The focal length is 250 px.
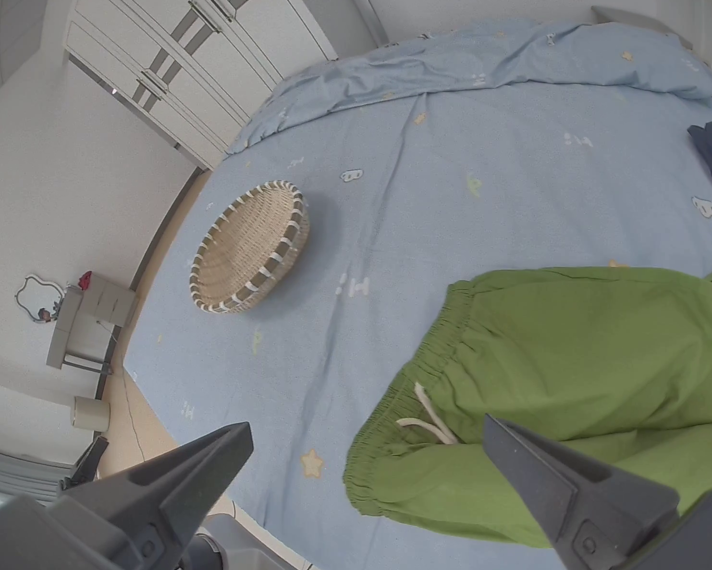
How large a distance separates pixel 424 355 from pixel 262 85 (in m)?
1.56

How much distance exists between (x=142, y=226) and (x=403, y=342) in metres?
3.43

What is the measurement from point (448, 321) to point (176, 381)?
1.891ft

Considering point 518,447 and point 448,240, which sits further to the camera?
point 448,240

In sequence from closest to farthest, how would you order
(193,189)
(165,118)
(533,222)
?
(533,222)
(165,118)
(193,189)

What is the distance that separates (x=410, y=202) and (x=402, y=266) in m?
0.11

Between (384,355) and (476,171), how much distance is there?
0.993 ft

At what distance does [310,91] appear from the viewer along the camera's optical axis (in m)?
0.67

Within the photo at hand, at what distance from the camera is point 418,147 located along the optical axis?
1.374ft

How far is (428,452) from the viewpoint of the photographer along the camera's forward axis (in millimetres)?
164

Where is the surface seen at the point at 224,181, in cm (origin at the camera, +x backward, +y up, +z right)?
(-82.1, 38.4, -48.0)

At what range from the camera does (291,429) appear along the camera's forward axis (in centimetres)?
29.4

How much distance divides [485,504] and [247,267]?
1.696ft

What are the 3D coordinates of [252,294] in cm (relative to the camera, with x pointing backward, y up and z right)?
(-33.9, -1.2, -14.7)

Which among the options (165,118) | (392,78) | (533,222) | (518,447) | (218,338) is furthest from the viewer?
(165,118)

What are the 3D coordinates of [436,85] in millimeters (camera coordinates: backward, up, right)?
(-479, 467, 184)

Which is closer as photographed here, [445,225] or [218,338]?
[445,225]

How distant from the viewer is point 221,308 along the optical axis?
341mm

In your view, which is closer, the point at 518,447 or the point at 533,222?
the point at 518,447

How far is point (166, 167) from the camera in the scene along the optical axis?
2465mm

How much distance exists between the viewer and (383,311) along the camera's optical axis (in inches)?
12.25

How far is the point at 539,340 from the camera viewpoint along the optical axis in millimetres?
194

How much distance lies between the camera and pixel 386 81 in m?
0.55
